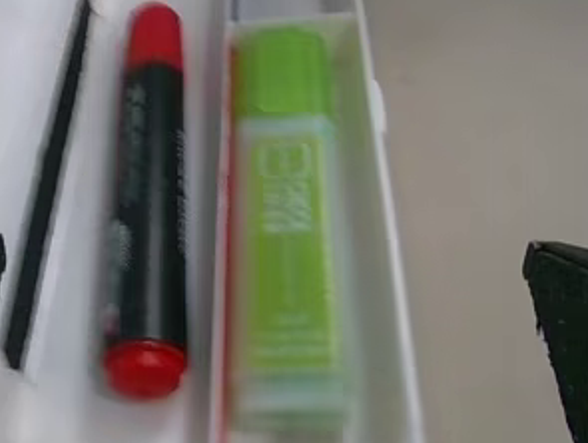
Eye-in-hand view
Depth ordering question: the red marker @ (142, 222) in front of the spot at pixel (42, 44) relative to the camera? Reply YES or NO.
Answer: YES
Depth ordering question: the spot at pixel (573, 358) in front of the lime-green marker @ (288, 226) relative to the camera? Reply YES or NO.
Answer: YES
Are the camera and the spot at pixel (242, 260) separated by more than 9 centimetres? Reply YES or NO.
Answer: YES
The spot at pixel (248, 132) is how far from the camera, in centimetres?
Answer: The camera is 19.6 centimetres from the spot at pixel (248, 132).
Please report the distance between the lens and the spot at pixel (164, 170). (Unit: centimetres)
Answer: Depth: 19.0 centimetres.
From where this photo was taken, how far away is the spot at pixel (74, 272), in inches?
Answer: The spot at pixel (74, 272) sits about 7.3 inches away.
